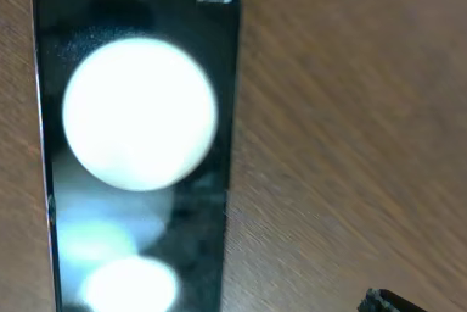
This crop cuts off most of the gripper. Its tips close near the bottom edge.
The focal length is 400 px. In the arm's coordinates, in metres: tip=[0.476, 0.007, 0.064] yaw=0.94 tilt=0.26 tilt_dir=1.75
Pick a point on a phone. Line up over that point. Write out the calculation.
Phone: pixel (136, 33)
Spot straight below the gripper: (151, 208)
Error right in the picture ≈ -0.005 m
Error up in the picture ≈ 0.066 m
Picture right, in the arm's axes = (cos(yaw), sin(yaw)) = (cos(0.94), sin(0.94)) = (0.590, 0.808)
Picture up, in the arm's axes = (-sin(yaw), cos(yaw)) = (-0.808, 0.590)
Move = error right × picture right + error up × picture up = -0.005 × (0.590, 0.808) + 0.066 × (-0.808, 0.590) = (-0.056, 0.035) m
Target = tip + move = (0.476, 0.007) + (-0.056, 0.035) = (0.420, 0.042) m
Length of the move = √((-0.056)² + 0.035²) = 0.066 m
Lined up to begin with (within 0.02 m)? 0.066 ≥ 0.02, so no
